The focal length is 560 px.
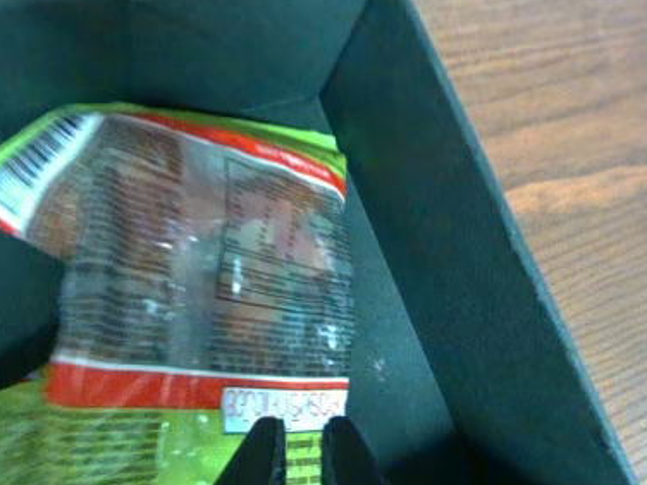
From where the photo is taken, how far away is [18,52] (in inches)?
5.62

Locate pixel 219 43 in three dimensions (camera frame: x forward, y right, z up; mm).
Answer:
(171, -32, 61)

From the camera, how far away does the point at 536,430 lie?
16.3 cm

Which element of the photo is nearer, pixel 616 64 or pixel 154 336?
pixel 154 336

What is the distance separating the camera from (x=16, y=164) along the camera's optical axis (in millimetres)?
148

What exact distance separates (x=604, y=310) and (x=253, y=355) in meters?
0.172

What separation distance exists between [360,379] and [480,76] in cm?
15.4

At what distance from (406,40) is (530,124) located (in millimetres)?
124

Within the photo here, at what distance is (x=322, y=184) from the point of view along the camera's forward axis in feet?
0.570

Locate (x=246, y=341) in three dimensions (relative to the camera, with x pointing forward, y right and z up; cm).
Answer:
(14.8, -2.1, -2.6)

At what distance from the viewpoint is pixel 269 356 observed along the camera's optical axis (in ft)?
0.493

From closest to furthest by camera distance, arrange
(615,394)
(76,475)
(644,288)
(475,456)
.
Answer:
(76,475) → (475,456) → (615,394) → (644,288)

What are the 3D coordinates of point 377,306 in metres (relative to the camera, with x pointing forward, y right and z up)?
(0.215, 0.020, -0.025)

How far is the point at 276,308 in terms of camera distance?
0.502 ft

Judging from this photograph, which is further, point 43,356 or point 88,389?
point 43,356

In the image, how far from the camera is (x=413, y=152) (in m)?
0.178

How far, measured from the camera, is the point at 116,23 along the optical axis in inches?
5.79

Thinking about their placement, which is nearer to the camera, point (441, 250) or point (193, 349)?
point (193, 349)

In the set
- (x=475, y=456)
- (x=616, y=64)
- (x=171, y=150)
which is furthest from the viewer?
(x=616, y=64)

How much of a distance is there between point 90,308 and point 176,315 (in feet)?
0.068

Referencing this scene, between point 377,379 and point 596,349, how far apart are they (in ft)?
0.331

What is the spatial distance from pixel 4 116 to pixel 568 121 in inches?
9.49

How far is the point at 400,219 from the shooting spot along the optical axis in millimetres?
199
